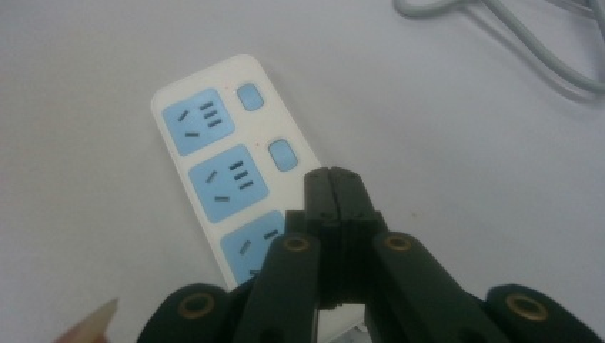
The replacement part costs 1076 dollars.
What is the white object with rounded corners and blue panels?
A power strip
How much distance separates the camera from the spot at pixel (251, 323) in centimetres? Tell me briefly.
5.0 centimetres, roughly.
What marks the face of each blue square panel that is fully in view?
Each one has a group of dark, narrow slots cut into it.
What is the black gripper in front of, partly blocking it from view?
The black gripper is in front of the lower part of the white power strip.
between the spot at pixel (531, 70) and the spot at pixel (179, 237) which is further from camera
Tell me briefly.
The spot at pixel (531, 70) is further away.
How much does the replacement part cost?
1076 dollars
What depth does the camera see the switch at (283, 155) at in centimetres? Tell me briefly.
It's about 17.0 centimetres away.
